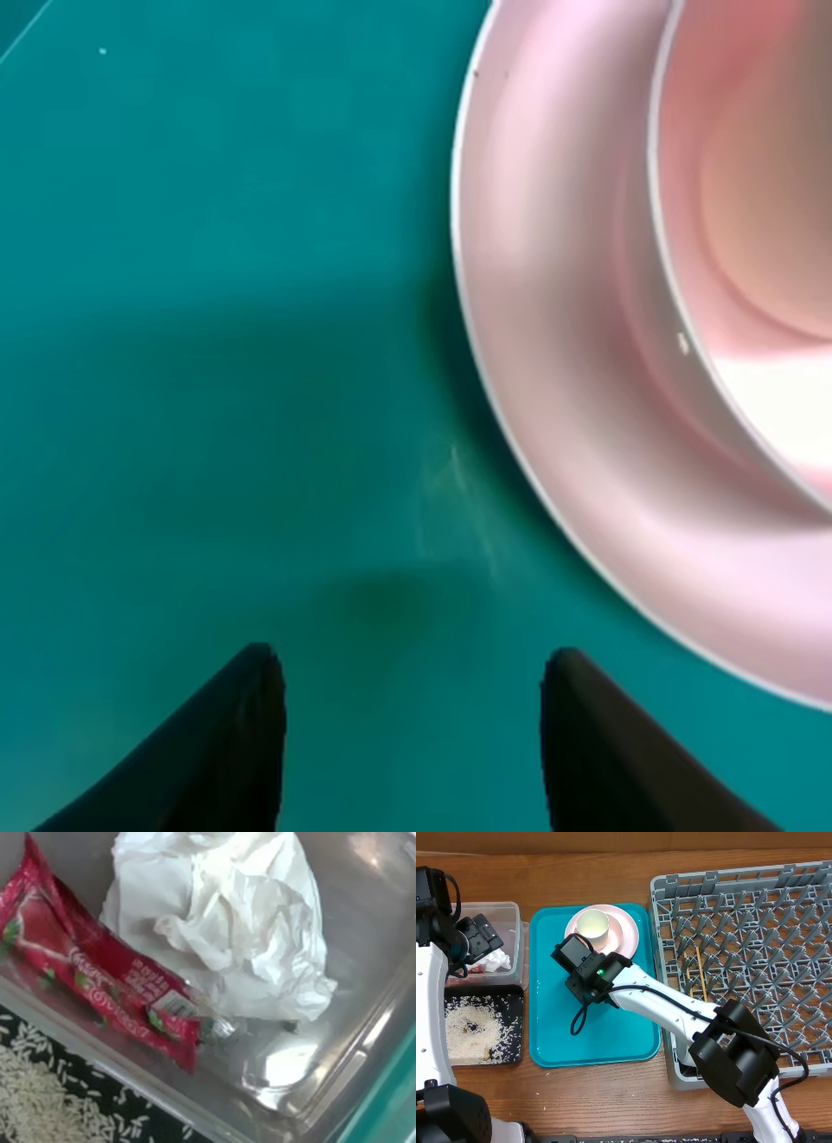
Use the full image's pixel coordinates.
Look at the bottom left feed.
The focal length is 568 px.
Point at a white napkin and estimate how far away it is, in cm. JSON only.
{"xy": [220, 895], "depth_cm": 25.3}
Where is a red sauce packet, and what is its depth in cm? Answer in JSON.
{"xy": [98, 952], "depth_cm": 25.9}
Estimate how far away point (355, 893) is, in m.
0.288
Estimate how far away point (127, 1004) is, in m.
0.234
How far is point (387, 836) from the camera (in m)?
0.285
